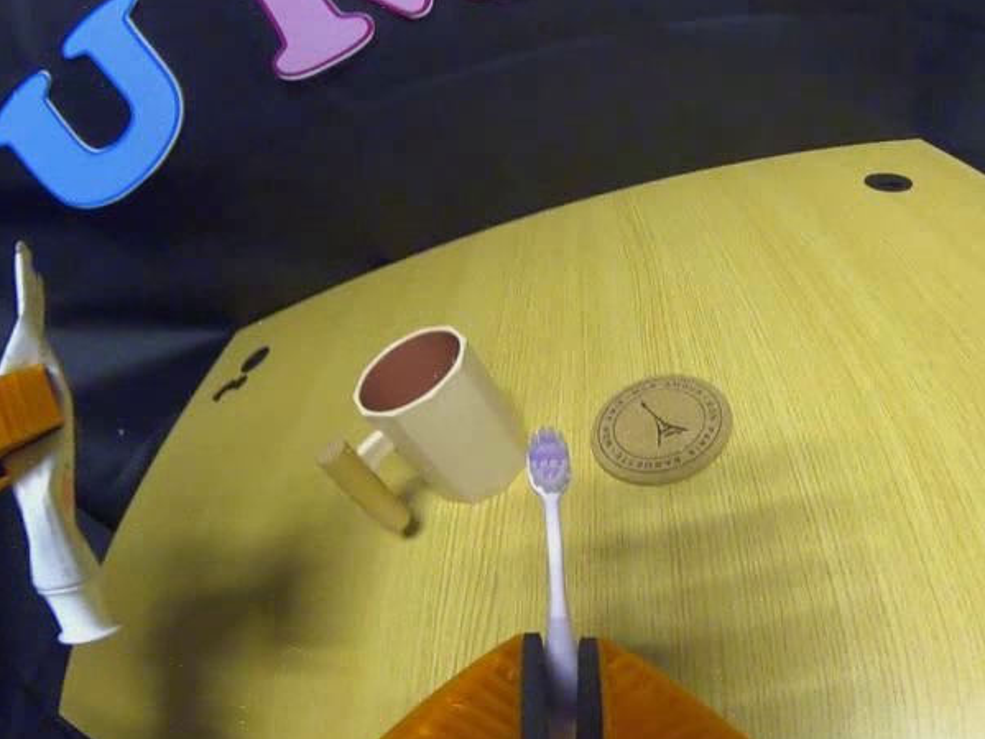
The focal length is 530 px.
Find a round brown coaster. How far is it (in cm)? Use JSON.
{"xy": [665, 422], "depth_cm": 34.0}
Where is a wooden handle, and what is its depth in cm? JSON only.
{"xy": [344, 466], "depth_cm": 30.3}
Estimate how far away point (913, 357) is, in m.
0.292
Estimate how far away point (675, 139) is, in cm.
55.1
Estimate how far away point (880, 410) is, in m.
0.278
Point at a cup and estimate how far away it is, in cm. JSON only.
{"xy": [431, 400], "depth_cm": 29.1}
